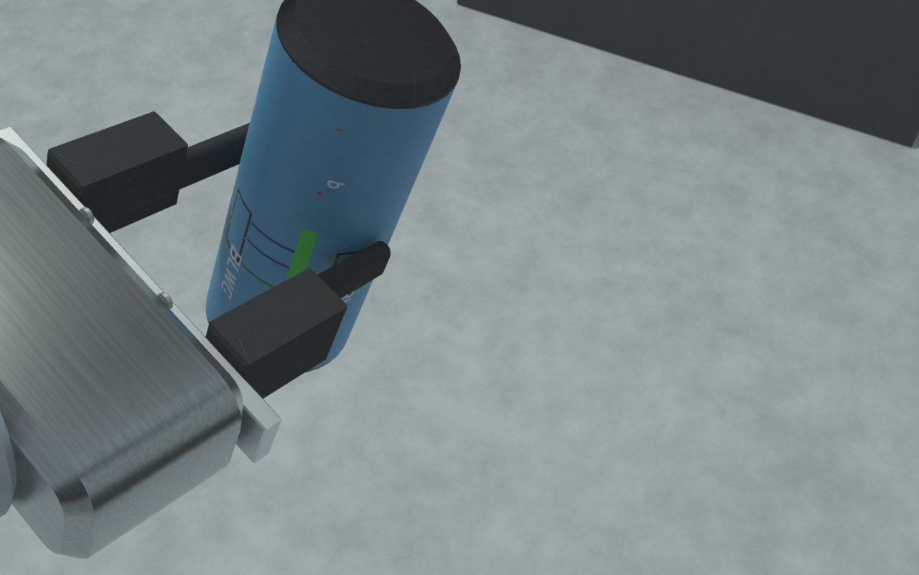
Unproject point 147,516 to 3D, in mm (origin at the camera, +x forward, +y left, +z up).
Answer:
(255, 77, -56)

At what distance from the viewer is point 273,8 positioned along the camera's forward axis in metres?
1.73

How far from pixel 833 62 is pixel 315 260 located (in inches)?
52.42

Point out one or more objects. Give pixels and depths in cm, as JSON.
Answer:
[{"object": "can", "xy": [332, 144], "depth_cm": 28.2}]

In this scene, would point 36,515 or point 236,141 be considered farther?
point 236,141

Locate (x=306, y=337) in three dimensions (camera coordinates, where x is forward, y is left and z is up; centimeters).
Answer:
(28.4, 4.2, -1.4)

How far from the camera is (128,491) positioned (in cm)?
23.6

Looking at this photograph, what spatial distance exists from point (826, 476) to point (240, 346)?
1.01 m

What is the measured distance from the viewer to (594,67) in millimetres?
1629

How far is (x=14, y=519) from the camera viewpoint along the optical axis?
43.46 inches

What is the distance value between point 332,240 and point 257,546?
84.4 cm

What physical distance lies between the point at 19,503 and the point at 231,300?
111 millimetres

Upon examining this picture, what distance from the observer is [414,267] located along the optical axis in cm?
134.7

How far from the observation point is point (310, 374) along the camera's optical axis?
4.045 feet

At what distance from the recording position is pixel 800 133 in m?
1.53

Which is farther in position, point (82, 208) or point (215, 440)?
point (82, 208)

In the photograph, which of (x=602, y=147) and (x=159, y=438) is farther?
(x=602, y=147)

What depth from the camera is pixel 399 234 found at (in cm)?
138.6
